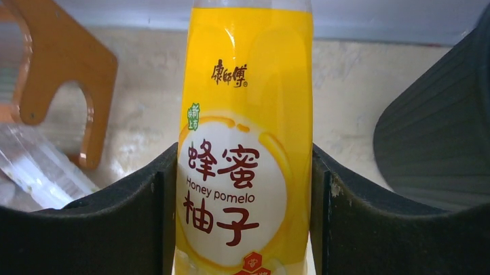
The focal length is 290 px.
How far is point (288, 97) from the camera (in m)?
0.099
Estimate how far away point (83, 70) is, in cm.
40.3
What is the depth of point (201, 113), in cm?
9.9
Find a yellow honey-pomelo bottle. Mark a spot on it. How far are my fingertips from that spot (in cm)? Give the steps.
Where the fingertips would meet: pixel (244, 147), depth ≈ 15.0 cm
Yellow honey-pomelo bottle: pixel (244, 149), depth ≈ 9.5 cm
Forward = object depth − fingertip depth = 9.5 − 15.0 = -5.5 cm
Right of the fingertips ≈ 0.1 cm
Down from the fingertips ≈ -0.5 cm
Straight-line distance = √(forward² + right² + down²) = √((-5.5)² + 0.1² + (-0.5)²) = 5.5 cm
